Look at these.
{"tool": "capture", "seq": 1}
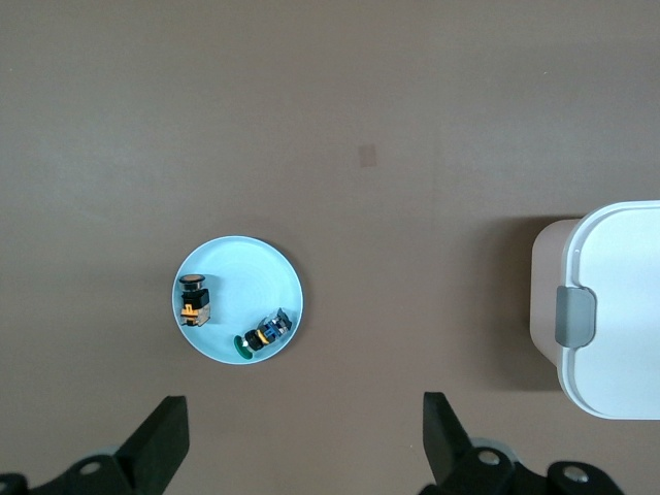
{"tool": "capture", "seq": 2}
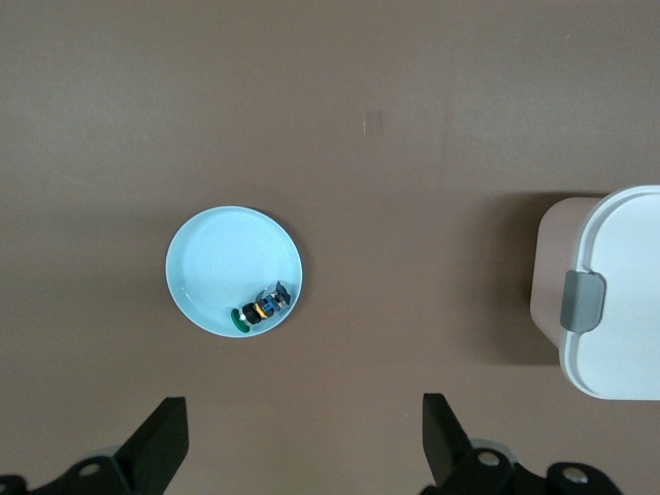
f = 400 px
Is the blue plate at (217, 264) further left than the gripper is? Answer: yep
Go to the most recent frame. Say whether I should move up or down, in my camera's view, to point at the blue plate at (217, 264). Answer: up
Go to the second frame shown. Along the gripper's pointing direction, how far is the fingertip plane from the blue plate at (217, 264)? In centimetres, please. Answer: 39.2 cm
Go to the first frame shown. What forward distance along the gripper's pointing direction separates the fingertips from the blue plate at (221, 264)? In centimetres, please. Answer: 40.9 cm
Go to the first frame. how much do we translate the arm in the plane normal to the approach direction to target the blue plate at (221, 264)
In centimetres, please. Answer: left: 15.0 cm, up: 0.8 cm
